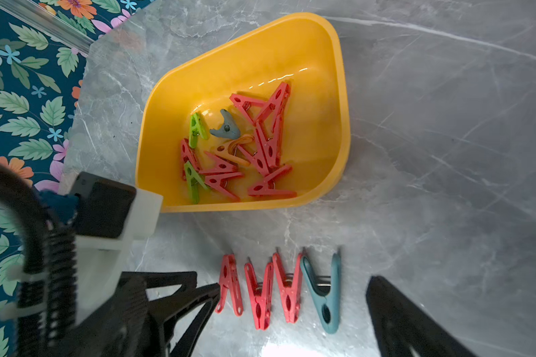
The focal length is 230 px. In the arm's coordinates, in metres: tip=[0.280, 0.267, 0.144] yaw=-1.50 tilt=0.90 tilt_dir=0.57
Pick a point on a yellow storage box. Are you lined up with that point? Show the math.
Yellow storage box: at (341, 103)
Spot straight below the gripper: (329, 259)
Error right in the picture ~ 0.034 m
Error up in the picture ~ 0.107 m
Picture right, in the arm's axes = (cos(yaw), sin(yaw)) = (cos(-1.50), sin(-1.50)) = (0.071, -0.997)
Picture up, in the arm's axes = (-sin(yaw), cos(yaw)) = (0.997, 0.071)
Move = error right * picture right + error up * picture up = 0.034 * (0.071, -0.997) + 0.107 * (0.997, 0.071) = (0.109, -0.026) m
New position = tip + move = (0.280, 0.267) + (0.109, -0.026) = (0.389, 0.241) m
Length of the move = sqrt(0.109**2 + (-0.026)**2) = 0.112 m
Lined up (within 0.02 m)? 0.112 >= 0.02, so no
